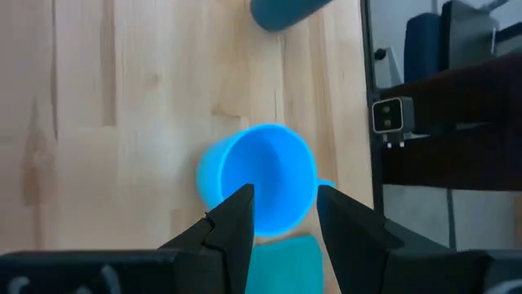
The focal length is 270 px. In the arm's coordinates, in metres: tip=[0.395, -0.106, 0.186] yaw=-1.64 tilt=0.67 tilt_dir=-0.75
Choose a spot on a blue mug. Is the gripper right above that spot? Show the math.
Blue mug: at (260, 187)
Going straight down, the gripper lands at: (197, 193)
Offset right in the image ~ 0.060 m
Offset up in the image ~ 0.006 m
Image right, in the arm's axes = (cos(yaw), sin(yaw)) = (cos(-1.64), sin(-1.64)) = (-0.069, -0.998)
Image up, in the arm's axes = (-sin(yaw), cos(yaw)) = (0.998, -0.069)
Move = offset right * image right + offset up * image up = 0.060 * (-0.069, -0.998) + 0.006 * (0.998, -0.069) = (0.002, -0.060) m
New position = tip + move = (0.395, -0.106) + (0.002, -0.060) = (0.397, -0.166) m
Length of the move = sqrt(0.002**2 + (-0.060)**2) = 0.060 m
Lined up (within 0.02 m)? 0.060 >= 0.02, so no
